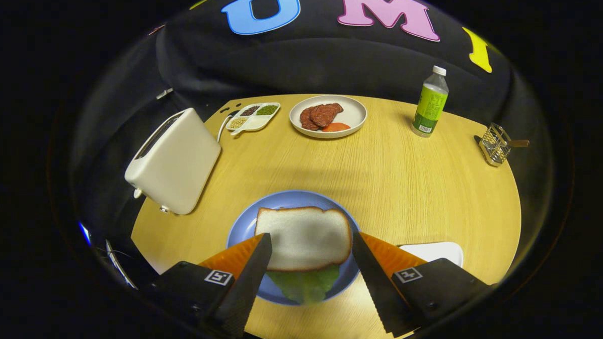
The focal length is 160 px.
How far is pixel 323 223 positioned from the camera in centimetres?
21.1

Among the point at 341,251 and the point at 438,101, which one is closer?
the point at 341,251

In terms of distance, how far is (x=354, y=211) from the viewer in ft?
0.79

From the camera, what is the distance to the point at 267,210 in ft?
0.77

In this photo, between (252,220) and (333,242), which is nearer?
(333,242)

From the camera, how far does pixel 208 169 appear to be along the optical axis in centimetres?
32.8

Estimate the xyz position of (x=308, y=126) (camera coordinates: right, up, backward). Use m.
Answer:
(0.016, 0.118, -0.386)

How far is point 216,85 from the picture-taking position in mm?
650

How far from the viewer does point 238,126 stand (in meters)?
0.44

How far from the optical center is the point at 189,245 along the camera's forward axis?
232mm

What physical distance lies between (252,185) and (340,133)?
0.720 feet

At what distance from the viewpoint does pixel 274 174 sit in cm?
31.6

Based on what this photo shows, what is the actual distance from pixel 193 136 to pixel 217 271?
0.31 m

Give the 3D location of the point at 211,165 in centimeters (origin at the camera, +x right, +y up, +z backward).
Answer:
(-20.8, 1.3, -34.1)

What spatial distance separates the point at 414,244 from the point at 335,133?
28.6 centimetres

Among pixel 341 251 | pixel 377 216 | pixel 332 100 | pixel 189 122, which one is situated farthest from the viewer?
pixel 332 100

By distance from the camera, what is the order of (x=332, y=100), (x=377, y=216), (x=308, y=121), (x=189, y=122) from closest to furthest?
(x=377, y=216)
(x=189, y=122)
(x=308, y=121)
(x=332, y=100)

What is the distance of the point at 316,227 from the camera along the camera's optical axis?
209mm

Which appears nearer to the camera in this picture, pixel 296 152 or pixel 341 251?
pixel 341 251

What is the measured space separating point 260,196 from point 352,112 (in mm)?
346

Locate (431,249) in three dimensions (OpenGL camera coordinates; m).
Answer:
(0.191, -0.137, -0.159)

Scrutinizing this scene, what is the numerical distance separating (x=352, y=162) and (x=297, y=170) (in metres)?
0.11

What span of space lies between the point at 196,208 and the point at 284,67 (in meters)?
0.60
